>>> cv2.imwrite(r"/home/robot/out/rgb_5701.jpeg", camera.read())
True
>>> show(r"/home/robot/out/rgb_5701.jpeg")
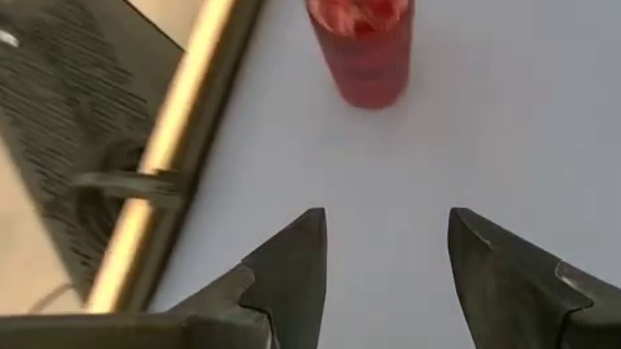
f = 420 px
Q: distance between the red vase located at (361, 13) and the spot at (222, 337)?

6.5 in

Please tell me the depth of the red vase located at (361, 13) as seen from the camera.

7.1 in

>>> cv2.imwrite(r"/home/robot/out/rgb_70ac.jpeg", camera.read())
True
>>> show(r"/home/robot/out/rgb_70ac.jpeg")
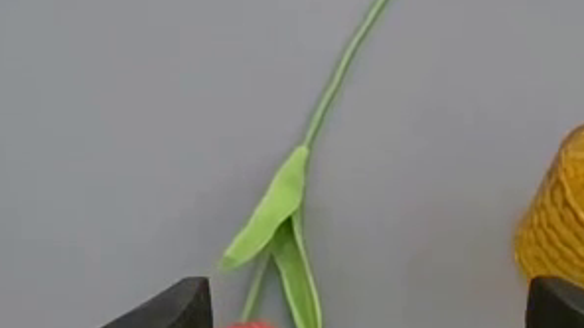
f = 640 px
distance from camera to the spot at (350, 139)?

14.8 in

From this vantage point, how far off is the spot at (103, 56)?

15.6 in

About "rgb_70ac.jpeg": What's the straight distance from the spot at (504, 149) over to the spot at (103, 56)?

9.8 in

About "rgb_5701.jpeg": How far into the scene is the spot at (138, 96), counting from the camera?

25.7 in

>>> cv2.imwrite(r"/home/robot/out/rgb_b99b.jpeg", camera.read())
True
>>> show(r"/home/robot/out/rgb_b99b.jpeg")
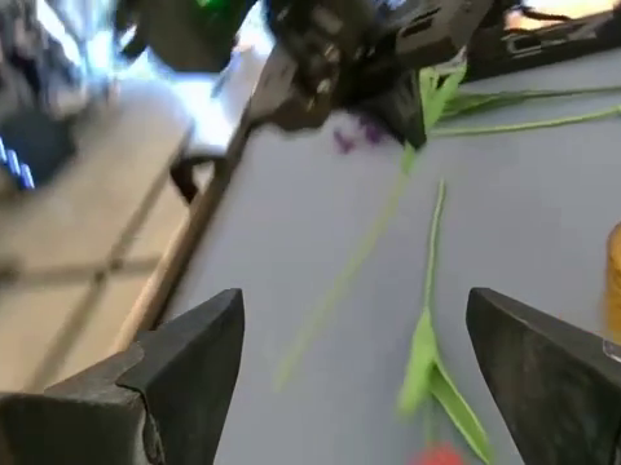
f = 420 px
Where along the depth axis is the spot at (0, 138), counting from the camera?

113.5 in

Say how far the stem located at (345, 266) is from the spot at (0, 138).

131.9 in

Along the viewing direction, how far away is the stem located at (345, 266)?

16.3 in

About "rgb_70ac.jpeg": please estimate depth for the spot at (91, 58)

15.5 in

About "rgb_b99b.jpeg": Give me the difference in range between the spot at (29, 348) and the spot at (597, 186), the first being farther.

58.6 in

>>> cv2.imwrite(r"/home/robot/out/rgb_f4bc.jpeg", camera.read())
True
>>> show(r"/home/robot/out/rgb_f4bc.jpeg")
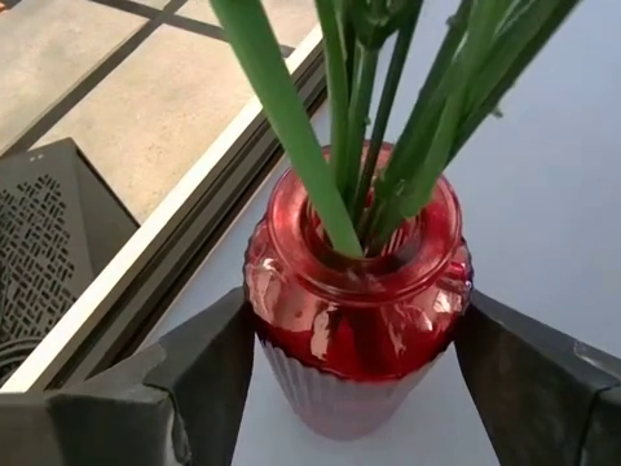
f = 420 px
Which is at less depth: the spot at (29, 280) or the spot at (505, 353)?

The spot at (505, 353)

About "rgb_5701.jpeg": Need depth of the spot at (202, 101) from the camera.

12.0 in

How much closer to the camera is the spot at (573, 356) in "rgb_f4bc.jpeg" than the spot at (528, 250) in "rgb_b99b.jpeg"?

11.4 in

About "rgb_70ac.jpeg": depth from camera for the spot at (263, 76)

15.6 in

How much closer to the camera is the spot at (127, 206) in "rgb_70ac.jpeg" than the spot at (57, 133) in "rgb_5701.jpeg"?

13.1 in

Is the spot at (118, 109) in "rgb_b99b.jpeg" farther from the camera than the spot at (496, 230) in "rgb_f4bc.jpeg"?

Yes

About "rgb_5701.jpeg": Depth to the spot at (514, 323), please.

2.8 in

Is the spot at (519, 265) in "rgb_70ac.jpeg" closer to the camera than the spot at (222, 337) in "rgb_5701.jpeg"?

No

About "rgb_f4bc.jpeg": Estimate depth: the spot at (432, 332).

3.3 in

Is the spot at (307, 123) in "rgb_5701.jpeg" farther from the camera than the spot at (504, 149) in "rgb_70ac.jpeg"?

No

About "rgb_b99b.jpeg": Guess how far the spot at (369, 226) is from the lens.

17.5 in

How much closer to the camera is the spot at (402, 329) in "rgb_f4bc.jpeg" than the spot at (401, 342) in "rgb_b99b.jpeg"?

10.0 in

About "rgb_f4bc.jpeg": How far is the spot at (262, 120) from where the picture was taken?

10.1 in

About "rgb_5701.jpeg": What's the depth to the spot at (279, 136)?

12.0 in

